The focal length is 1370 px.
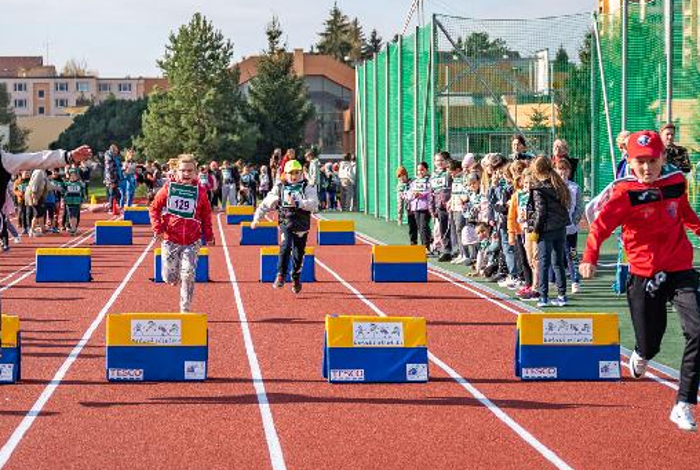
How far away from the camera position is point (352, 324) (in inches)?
468

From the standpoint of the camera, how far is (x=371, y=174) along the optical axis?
162 feet

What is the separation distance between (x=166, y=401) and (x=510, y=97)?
2408cm

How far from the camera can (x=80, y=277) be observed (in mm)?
22264

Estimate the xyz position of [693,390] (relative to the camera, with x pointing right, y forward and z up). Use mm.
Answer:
(2357, 9719, -1071)

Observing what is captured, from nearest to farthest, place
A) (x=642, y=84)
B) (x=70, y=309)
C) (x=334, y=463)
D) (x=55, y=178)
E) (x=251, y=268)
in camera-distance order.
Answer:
(x=334, y=463)
(x=70, y=309)
(x=251, y=268)
(x=642, y=84)
(x=55, y=178)

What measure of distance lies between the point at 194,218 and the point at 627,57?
17589mm

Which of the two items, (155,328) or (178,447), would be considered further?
(155,328)

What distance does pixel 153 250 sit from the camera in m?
29.2

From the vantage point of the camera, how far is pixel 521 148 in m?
20.3

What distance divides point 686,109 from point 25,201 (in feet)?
54.3

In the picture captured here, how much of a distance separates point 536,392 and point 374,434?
240 cm

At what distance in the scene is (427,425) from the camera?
10.1m

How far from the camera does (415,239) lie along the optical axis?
30061mm

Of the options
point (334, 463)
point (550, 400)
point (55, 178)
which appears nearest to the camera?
point (334, 463)

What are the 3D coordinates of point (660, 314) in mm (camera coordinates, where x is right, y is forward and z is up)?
(2213, 10069, -570)

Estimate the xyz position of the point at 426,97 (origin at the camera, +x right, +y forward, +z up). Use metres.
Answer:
(2.03, 37.01, 3.68)

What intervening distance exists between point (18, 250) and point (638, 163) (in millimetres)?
22410

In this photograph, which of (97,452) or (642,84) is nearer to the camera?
(97,452)

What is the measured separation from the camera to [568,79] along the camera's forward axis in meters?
33.2

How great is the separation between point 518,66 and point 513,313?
662 inches

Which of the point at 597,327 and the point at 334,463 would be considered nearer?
the point at 334,463

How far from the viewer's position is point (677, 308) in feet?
32.6
